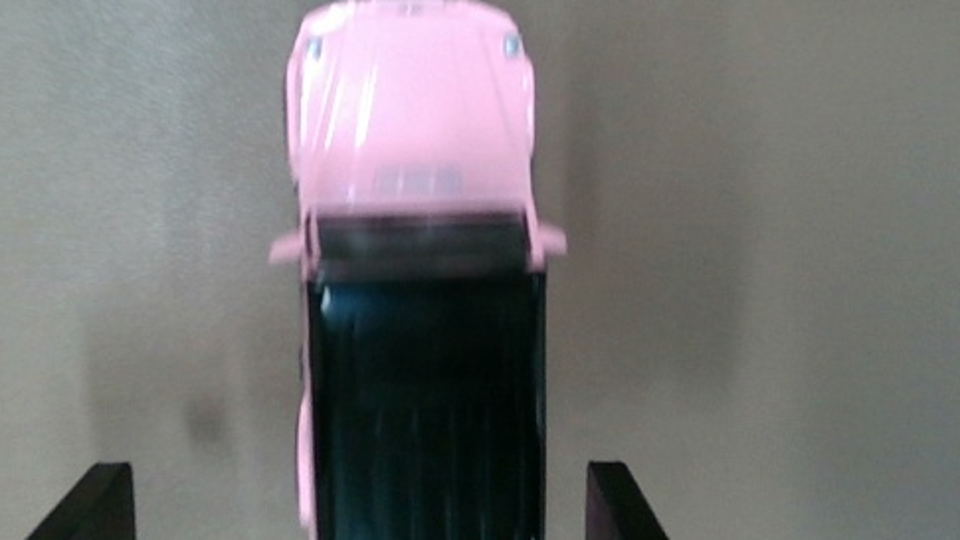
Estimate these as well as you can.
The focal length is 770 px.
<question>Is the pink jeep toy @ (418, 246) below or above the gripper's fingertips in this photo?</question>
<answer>Above</answer>
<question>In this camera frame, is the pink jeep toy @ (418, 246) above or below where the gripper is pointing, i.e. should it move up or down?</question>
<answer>Up</answer>
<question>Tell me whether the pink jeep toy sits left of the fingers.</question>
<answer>No</answer>
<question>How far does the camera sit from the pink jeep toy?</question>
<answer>12.6 centimeters</answer>
